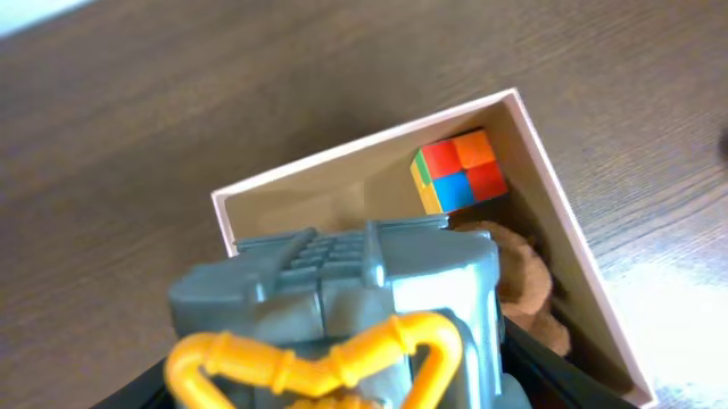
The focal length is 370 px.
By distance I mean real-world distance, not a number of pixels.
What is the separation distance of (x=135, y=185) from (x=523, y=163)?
0.298 m

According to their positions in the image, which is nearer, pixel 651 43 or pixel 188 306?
pixel 188 306

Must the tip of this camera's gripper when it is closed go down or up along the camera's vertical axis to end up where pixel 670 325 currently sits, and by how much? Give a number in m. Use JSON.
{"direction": "down", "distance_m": 0.064}

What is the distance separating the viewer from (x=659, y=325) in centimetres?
29.5

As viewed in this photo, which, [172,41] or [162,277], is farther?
[172,41]

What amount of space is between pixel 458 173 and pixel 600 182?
148 mm

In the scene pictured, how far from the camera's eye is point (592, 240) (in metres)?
0.306

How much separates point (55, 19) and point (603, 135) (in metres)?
0.499

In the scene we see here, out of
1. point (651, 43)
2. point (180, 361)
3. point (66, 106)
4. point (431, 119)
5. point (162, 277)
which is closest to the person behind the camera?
point (180, 361)

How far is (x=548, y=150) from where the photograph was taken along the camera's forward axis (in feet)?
1.043

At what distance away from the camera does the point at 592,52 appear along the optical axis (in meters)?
0.335

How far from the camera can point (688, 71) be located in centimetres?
33.4

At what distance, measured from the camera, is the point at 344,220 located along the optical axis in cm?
30.1

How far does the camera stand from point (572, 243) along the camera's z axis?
0.680 ft

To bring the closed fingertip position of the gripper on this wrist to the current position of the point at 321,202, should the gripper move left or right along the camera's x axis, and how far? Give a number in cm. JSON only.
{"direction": "left", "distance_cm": 3.5}

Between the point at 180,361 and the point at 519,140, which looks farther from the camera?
the point at 519,140

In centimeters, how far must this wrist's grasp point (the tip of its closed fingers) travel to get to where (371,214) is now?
20.9

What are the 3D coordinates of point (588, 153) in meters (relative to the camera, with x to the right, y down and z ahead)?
(0.194, -0.045, 0.318)

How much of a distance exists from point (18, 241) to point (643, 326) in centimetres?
50.8

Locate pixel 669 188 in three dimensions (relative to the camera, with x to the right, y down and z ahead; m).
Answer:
(0.263, -0.015, 0.315)

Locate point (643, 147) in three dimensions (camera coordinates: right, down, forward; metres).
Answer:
(0.244, -0.051, 0.321)

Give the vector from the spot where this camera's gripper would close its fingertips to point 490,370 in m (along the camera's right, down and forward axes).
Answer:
(0.023, -0.005, -0.032)

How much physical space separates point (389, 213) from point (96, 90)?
27.6cm

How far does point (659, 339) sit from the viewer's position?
293mm

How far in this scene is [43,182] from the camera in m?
0.303

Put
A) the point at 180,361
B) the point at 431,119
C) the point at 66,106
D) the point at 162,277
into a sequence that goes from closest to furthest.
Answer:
1. the point at 180,361
2. the point at 431,119
3. the point at 162,277
4. the point at 66,106

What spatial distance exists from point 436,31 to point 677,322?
31.8 cm
